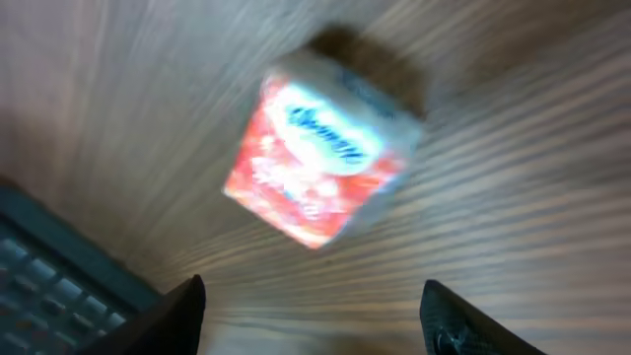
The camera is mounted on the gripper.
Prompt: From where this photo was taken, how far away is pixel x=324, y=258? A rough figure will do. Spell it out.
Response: twenty-one centimetres

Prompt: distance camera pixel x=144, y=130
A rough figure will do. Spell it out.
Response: nineteen centimetres

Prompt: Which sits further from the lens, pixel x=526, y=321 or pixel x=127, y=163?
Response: pixel x=127, y=163

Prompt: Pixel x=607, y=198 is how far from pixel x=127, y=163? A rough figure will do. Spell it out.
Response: twenty-seven centimetres

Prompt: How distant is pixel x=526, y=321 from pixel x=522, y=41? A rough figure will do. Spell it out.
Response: fifteen centimetres

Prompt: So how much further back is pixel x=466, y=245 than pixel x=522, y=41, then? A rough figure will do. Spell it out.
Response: six centimetres

